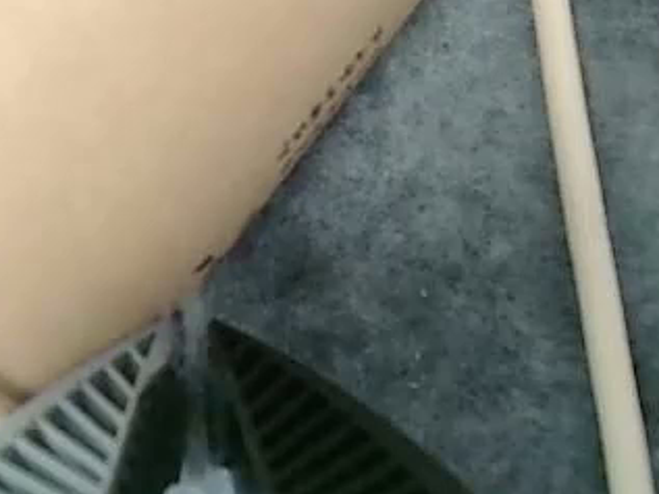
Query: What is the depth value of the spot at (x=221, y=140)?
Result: 122 mm or so.
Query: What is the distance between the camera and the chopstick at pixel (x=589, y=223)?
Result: The depth is 144 mm.
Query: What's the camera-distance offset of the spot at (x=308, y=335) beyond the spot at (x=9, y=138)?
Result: The spot at (x=308, y=335) is 43 mm farther back.
